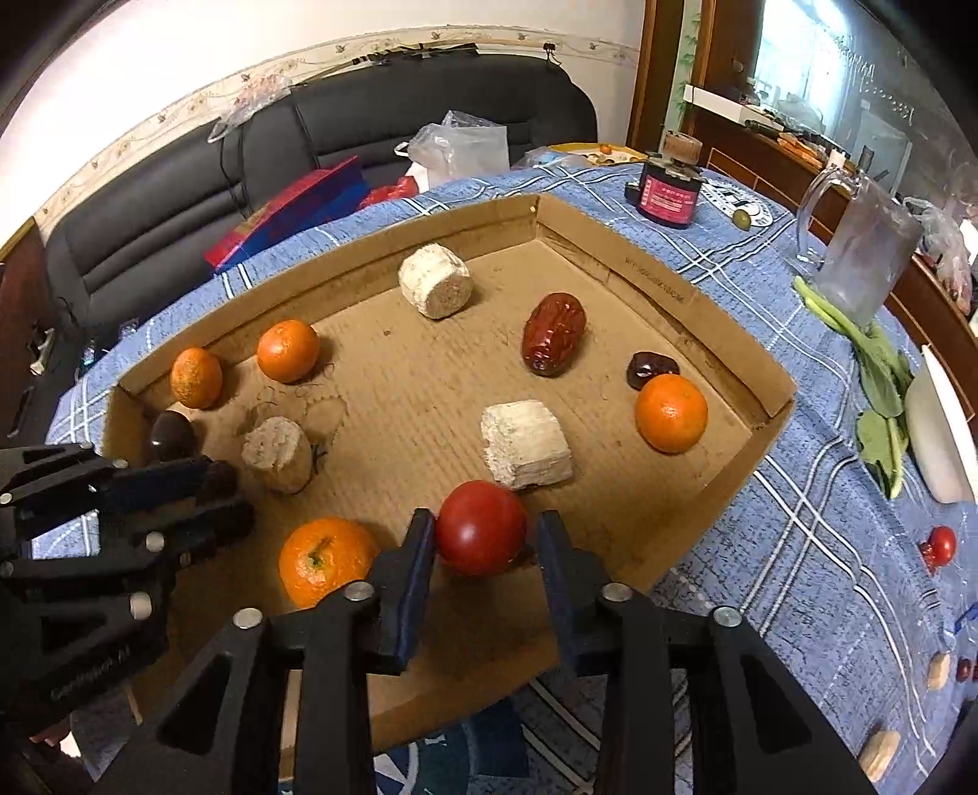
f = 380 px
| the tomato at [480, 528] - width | 28 mm. |
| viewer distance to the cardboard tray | 166 mm. |
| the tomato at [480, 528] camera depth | 108 mm. |
